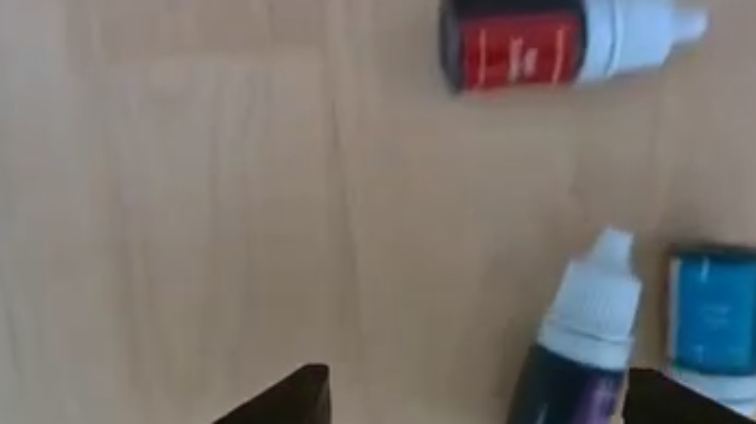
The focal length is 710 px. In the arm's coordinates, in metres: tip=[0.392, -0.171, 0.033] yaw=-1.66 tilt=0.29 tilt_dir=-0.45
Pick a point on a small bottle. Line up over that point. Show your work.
Small bottle: pixel (569, 387)
Going straight down, the gripper lands at: (437, 349)
Error right in the image ≈ 0.024 m
Error up in the image ≈ -0.005 m
Image right, in the arm's axes = (cos(yaw), sin(yaw)) = (cos(-1.66), sin(-1.66)) = (-0.089, -0.996)
Image up, in the arm's axes = (-sin(yaw), cos(yaw)) = (0.996, -0.089)
Move = error right * image right + error up * image up = 0.024 * (-0.089, -0.996) + (-0.005) * (0.996, -0.089) = (-0.007, -0.023) m
New position = tip + move = (0.392, -0.171) + (-0.007, -0.023) = (0.385, -0.194) m
Length of the move = sqrt((-0.007)^2 + (-0.023)^2) = 0.024 m
Lined up already (within 0.02 m)? 0.024 >= 0.02, so no
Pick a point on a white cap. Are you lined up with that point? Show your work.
White cap: pixel (588, 324)
Going straight down, the gripper lands at: (437, 349)
Error right in the image ≈ 0.028 m
Error up in the image ≈ 0.006 m
Image right, in the arm's axes = (cos(yaw), sin(yaw)) = (cos(-1.66), sin(-1.66)) = (-0.089, -0.996)
Image up, in the arm's axes = (-sin(yaw), cos(yaw)) = (0.996, -0.089)
Move = error right * image right + error up * image up = 0.028 * (-0.089, -0.996) + 0.006 * (0.996, -0.089) = (0.003, -0.028) m
New position = tip + move = (0.392, -0.171) + (0.003, -0.028) = (0.395, -0.199) m
Length of the move = sqrt(0.003^2 + (-0.028)^2) = 0.028 m
Lined up (within 0.02 m)? 0.028 >= 0.02, so no
